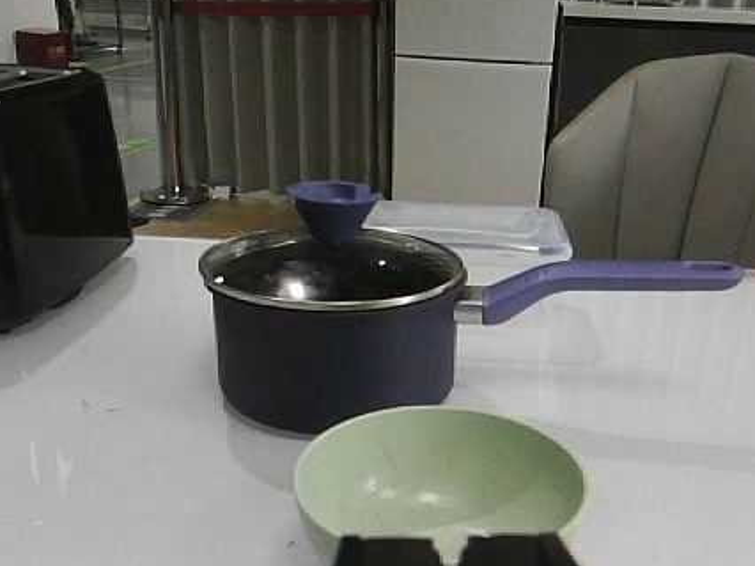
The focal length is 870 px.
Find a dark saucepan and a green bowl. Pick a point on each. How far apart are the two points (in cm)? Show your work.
Dark saucepan: at (337, 332), depth ≈ 51.5 cm
Green bowl: at (443, 478), depth ≈ 46.5 cm
Difference across the image ≈ 10.1 cm
Depth difference = 51.5 − 46.5 = 5.0 cm
Total distance = √(difference across the image² + depth difference²) = √(10.1² + 5.0²) = 11.3 cm
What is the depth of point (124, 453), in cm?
51.8
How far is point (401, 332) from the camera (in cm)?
53.3
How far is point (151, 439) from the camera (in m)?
0.54
